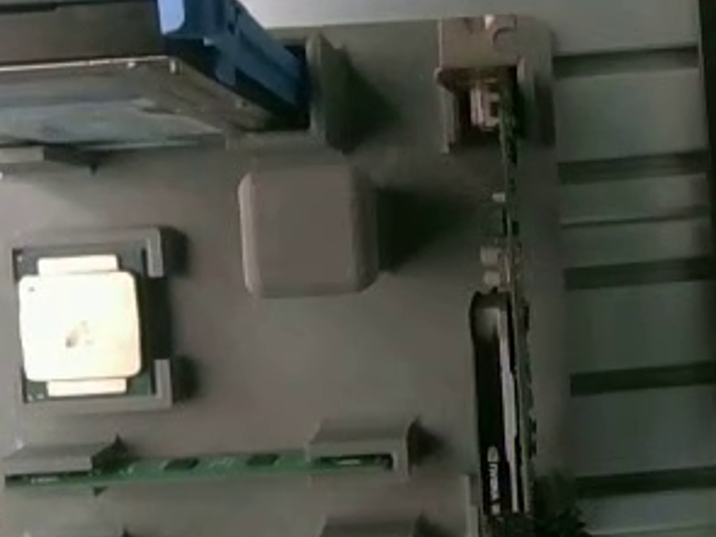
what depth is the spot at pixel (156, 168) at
365mm
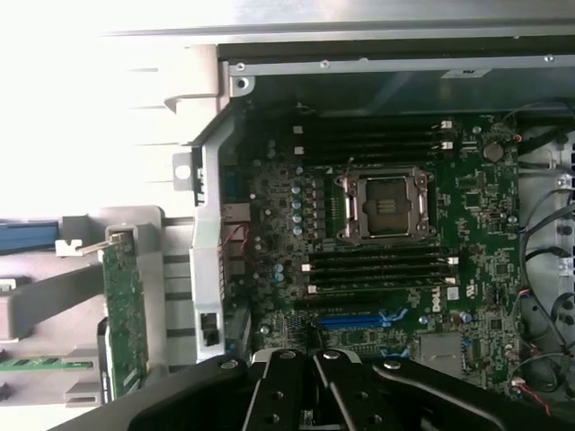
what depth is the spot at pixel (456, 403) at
83mm
